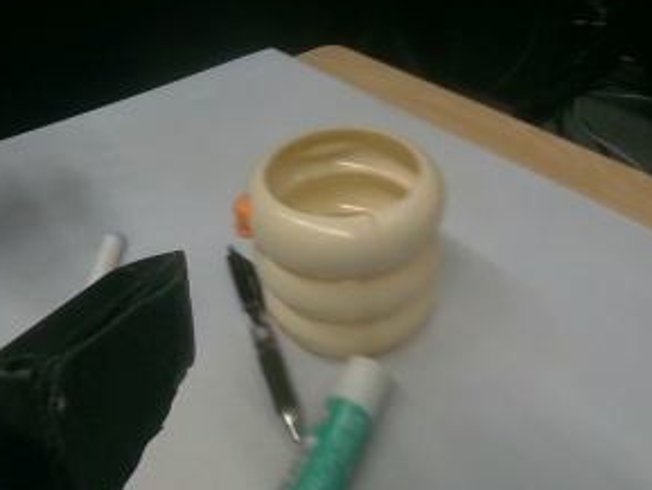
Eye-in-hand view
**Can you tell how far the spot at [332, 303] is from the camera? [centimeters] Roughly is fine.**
Depth: 24 centimeters.

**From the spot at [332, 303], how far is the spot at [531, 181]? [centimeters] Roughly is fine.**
About 23 centimeters.

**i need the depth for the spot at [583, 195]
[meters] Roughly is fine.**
Depth: 0.36 meters.

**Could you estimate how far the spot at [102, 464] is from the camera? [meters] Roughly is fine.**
Maybe 0.07 meters.

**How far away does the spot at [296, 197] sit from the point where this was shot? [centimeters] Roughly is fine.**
It's about 29 centimeters away.

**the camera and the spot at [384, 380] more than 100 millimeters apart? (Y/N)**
Y

